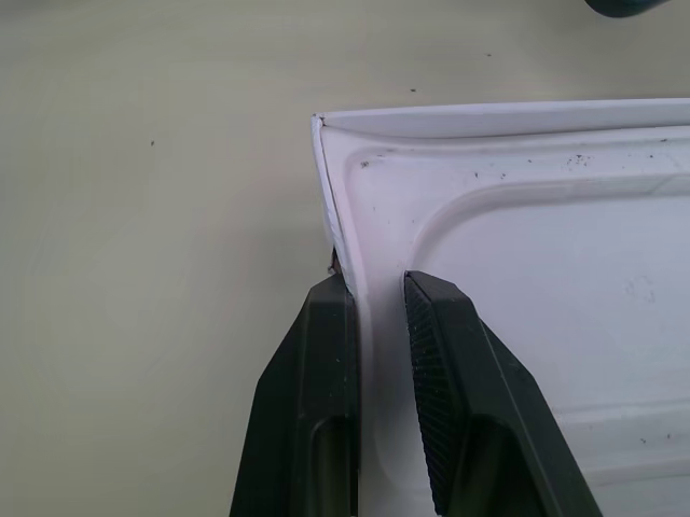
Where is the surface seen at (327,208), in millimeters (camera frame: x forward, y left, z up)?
(100, 3, 12)

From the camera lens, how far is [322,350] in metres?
0.067

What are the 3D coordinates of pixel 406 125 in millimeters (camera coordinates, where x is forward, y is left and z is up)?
(111, -18, 35)

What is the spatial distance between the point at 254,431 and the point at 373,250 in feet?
0.174

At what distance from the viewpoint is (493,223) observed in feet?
0.372

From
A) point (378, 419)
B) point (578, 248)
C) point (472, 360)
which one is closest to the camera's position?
point (472, 360)

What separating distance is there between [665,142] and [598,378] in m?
0.074

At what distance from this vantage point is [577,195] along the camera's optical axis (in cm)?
11.7

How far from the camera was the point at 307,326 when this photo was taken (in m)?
0.071

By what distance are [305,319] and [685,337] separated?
0.098 meters

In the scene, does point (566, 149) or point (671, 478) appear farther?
point (566, 149)

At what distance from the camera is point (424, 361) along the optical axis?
0.073 meters

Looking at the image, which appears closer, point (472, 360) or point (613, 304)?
point (472, 360)

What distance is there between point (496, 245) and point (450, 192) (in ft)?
0.061

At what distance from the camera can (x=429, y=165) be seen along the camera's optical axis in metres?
0.113

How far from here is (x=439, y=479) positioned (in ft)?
0.217

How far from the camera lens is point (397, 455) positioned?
0.086 meters

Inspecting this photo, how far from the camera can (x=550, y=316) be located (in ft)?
0.348

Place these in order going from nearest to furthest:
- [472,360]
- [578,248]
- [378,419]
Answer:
1. [472,360]
2. [378,419]
3. [578,248]

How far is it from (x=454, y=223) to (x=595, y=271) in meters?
0.040

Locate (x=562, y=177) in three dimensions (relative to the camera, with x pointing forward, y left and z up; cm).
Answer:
(11.7, -6.2, 2.2)

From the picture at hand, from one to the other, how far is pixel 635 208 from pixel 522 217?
3.4cm

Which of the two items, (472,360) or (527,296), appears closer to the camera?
(472,360)
